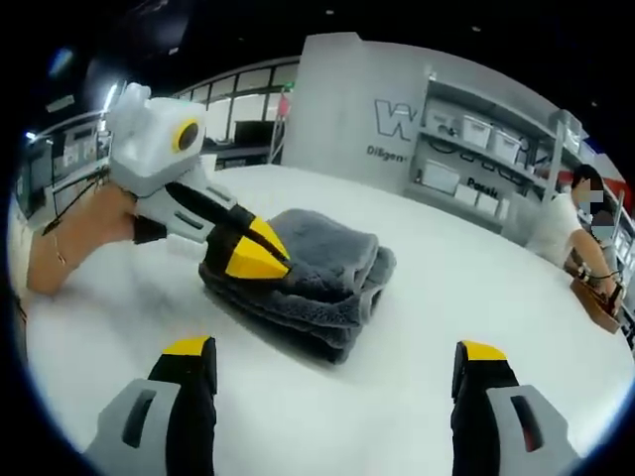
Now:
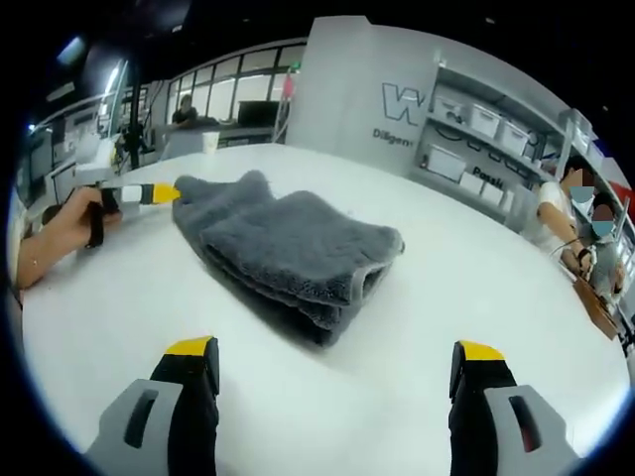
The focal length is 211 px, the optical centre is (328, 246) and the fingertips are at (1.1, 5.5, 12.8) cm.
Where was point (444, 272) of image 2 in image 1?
[442, 285]
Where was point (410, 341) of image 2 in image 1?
[410, 353]
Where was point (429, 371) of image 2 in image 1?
[429, 381]
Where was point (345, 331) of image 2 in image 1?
[353, 348]
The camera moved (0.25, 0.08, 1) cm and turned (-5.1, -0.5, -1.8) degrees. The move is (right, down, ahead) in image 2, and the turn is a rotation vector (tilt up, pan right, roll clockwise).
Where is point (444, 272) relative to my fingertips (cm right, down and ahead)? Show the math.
Match in image 1: (442, 285)
Lens distortion: too large to triangulate
Depth ≈ 28.6 cm
Right of the camera ≈ 17.8 cm
Down from the camera ≈ 3.9 cm
Offset = (right, down, depth) − fingertips = (17.8, 3.9, 28.6) − (1.1, 5.5, 12.8) = (16.7, -1.6, 15.8) cm
Would the fingertips close on that exact spot? no
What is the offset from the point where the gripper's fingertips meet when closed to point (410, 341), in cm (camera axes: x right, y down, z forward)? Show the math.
Match in image 1: (410, 353)
Lens distortion: too large to triangulate
Depth ≈ 17.0 cm
Right of the camera ≈ 7.6 cm
Down from the camera ≈ 8.7 cm
Offset = (right, down, depth) − fingertips = (7.6, 8.7, 17.0) − (1.1, 5.5, 12.8) = (6.5, 3.2, 4.2) cm
Would the fingertips close on that exact spot? no
